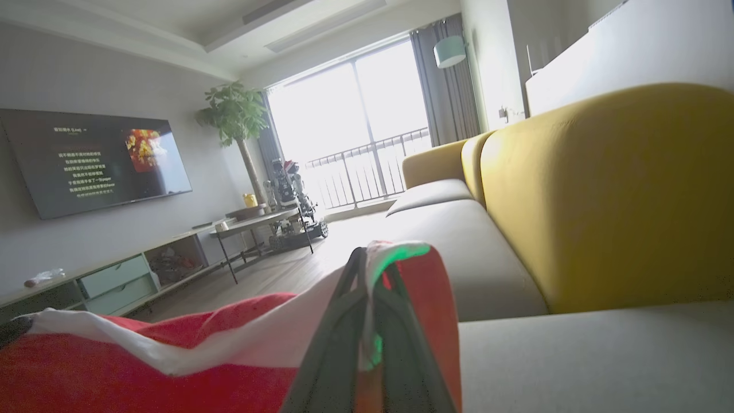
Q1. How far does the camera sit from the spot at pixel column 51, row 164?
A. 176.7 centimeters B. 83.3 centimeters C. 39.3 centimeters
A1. A

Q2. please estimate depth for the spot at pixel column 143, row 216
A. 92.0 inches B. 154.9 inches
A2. A

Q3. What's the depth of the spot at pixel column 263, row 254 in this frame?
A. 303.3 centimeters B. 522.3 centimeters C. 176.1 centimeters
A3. A

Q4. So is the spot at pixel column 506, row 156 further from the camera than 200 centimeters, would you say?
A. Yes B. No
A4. B

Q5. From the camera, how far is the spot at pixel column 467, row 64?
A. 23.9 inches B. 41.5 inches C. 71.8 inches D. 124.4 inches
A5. D

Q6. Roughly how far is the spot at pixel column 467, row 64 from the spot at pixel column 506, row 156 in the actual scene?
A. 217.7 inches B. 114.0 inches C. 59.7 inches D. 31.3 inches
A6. B

